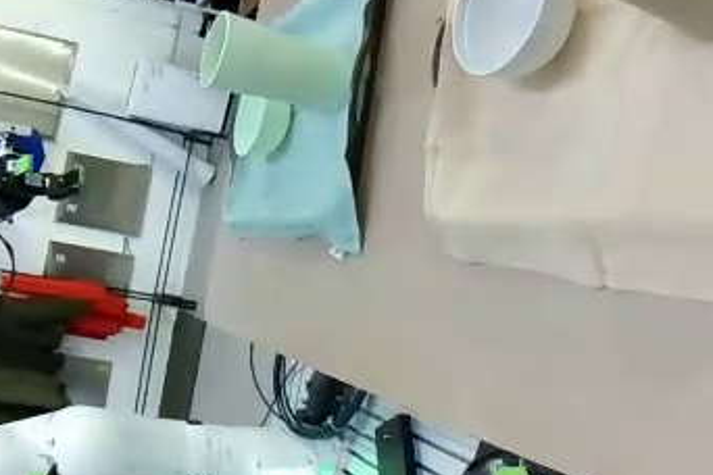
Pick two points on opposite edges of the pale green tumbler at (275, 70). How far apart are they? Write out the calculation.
Real span: about 7.2 cm
Endpoints: (269, 96), (286, 34)
Span in the image = sqrt((286 - 269)^2 + (96 - 34)^2) = 64 px
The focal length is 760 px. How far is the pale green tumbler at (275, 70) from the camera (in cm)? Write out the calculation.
Distance from the camera = focal length * real span / span in the image = 760 * 7.2 / 64 = 85.5 cm
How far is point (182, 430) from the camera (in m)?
1.009
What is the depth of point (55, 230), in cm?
423.7
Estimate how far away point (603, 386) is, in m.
0.435
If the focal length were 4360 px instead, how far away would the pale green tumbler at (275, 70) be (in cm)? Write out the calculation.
Distance from the camera = focal length * real span / span in the image = 4360 * 7.2 / 64 = 490.5 cm
